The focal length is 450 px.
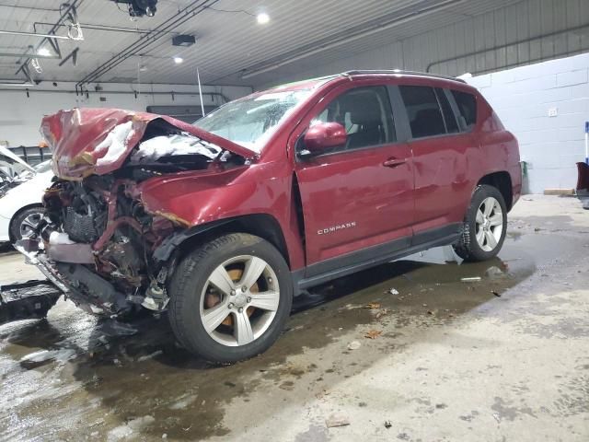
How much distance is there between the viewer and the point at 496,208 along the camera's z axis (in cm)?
432

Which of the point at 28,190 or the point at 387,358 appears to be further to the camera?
the point at 28,190

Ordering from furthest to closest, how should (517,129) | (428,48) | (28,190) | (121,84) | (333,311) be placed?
(121,84) > (428,48) > (517,129) > (28,190) > (333,311)

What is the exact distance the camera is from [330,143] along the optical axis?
2734 mm

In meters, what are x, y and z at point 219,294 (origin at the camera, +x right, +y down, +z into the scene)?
(-0.44, 0.43, 2.64)

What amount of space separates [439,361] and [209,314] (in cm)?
131

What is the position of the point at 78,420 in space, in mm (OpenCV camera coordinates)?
(-1072, 990, 2223)

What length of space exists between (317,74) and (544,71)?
9636 mm

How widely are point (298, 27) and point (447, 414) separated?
11174 millimetres

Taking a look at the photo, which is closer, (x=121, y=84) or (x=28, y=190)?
(x=28, y=190)

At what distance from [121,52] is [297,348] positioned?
12144mm

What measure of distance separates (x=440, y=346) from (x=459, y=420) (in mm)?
724

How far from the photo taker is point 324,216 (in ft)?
9.48

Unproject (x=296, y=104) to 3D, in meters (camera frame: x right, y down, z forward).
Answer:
(0.02, -0.78, 3.00)

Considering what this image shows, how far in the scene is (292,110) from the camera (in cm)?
295

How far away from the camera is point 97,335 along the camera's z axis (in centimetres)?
340

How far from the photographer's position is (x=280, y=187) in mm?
2717

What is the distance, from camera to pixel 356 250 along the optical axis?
3.13 meters

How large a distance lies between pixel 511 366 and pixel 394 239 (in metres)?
1.24

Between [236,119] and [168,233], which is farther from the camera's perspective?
[236,119]

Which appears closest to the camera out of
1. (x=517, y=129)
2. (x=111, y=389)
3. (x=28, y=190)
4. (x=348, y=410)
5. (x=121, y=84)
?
(x=348, y=410)

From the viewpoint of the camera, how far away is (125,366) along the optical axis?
2789 millimetres

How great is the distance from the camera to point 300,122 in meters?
2.88
